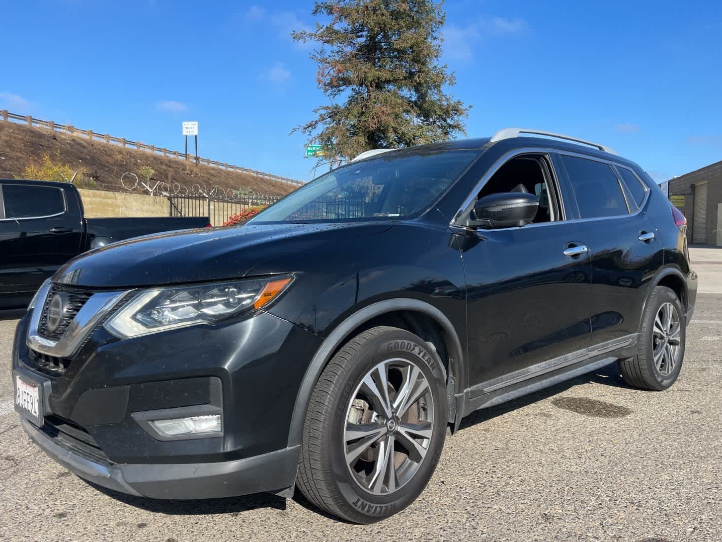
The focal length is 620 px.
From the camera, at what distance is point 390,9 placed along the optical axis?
17.4 meters

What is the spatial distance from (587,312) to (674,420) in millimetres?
990

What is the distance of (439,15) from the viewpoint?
714 inches

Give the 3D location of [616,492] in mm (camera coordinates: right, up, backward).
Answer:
(1208, -1045, -2891)

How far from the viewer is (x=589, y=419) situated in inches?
157

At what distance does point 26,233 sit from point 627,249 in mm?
6776

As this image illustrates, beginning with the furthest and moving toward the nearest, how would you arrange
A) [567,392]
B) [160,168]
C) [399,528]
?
[160,168] → [567,392] → [399,528]

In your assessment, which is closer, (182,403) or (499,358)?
(182,403)

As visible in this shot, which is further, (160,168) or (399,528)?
(160,168)

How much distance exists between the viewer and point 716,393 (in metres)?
4.56

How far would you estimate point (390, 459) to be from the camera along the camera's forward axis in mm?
2601

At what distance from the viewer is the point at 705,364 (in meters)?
5.51

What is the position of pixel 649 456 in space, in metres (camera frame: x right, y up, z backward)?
(1.57, -1.01, -3.34)

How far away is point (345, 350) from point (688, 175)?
43337 mm

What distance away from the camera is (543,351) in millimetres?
3414

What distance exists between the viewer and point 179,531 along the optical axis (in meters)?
2.58

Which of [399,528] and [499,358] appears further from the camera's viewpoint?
[499,358]

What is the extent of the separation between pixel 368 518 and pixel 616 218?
9.06ft

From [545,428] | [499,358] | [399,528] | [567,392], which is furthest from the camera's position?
[567,392]

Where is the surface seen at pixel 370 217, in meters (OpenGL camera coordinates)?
(0.05, 0.27, -3.10)

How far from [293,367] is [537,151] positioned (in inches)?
89.3

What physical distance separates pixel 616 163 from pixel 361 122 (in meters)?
13.3

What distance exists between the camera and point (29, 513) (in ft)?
8.96
